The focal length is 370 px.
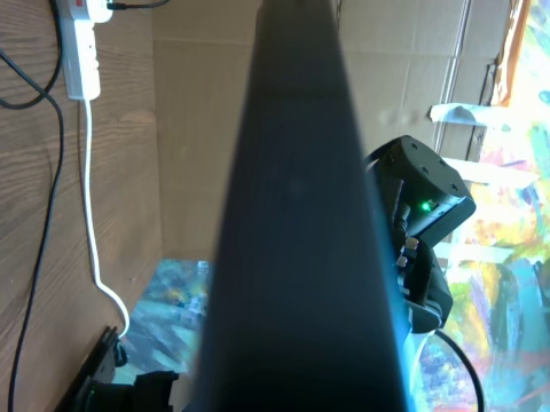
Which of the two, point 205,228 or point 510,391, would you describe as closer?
point 205,228

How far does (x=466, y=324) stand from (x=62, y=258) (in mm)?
1205

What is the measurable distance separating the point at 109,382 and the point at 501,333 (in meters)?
1.199

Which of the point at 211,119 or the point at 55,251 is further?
the point at 211,119

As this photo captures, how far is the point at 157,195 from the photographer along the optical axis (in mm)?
999

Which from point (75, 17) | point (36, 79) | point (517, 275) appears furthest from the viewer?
point (517, 275)

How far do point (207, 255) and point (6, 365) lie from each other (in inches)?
27.64

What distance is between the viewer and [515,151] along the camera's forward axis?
40.70 inches

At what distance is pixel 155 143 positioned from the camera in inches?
37.51

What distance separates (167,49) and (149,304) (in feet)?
2.438

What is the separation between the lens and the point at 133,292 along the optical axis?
0.824 meters

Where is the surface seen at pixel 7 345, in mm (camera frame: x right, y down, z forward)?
(-299, 155, 403)

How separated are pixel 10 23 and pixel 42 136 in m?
0.127

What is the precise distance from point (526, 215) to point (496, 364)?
0.542 m

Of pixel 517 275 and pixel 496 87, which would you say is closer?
pixel 496 87

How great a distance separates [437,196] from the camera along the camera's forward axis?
24.5 centimetres

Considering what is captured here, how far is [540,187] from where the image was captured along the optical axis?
107.1cm

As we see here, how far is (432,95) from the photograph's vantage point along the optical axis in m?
0.976

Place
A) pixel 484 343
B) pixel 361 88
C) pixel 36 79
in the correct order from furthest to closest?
1. pixel 484 343
2. pixel 361 88
3. pixel 36 79

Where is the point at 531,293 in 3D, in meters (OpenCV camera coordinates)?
(0.809, 0.277, 1.187)

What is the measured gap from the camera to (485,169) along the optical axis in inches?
41.30

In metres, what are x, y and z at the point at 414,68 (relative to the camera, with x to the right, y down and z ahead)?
(0.353, -0.351, 0.951)

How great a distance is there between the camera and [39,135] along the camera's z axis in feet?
1.451
